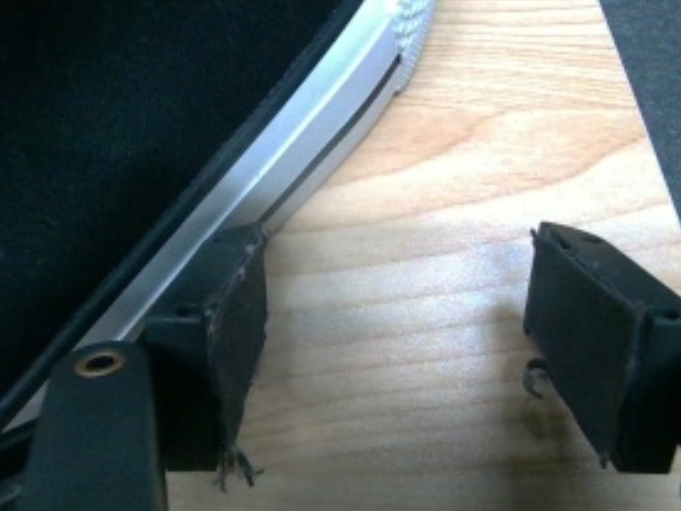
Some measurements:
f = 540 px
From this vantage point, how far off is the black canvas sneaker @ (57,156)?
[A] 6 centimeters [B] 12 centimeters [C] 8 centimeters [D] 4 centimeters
C
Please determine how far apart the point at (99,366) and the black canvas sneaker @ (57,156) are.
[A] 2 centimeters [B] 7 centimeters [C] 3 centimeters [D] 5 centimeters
C
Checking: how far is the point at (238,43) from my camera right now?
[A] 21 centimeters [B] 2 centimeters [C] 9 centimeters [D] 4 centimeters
C
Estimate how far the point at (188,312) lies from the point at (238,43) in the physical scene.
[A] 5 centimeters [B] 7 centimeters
A
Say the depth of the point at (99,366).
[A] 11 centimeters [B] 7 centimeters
B
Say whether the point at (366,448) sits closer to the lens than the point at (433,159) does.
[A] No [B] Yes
B
